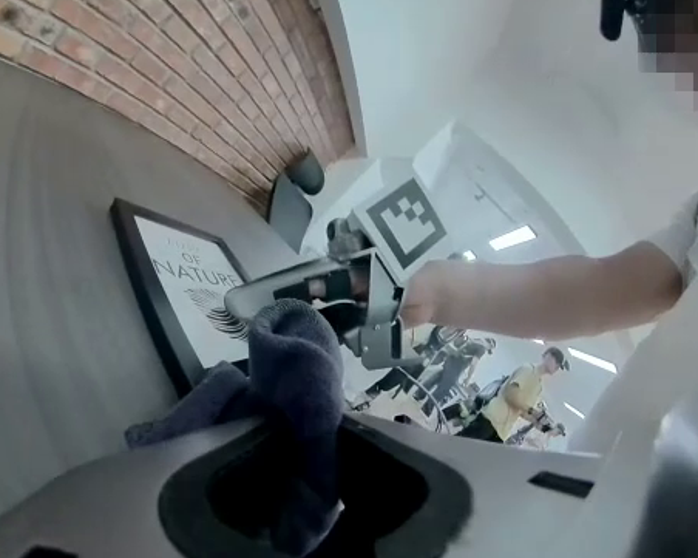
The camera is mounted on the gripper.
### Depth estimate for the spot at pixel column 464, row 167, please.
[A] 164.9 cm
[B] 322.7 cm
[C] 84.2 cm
B

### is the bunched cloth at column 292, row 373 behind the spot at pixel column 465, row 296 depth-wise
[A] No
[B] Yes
A

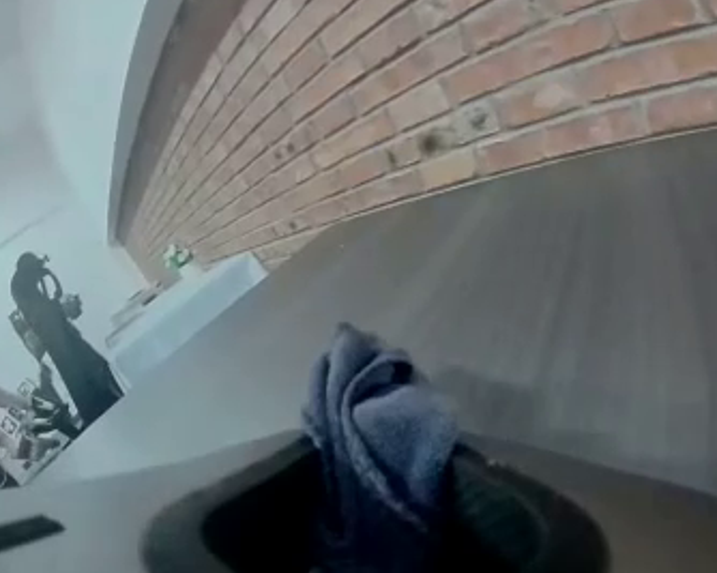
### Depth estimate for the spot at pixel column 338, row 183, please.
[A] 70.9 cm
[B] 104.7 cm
A

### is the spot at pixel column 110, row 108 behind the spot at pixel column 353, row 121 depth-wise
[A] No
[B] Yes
B

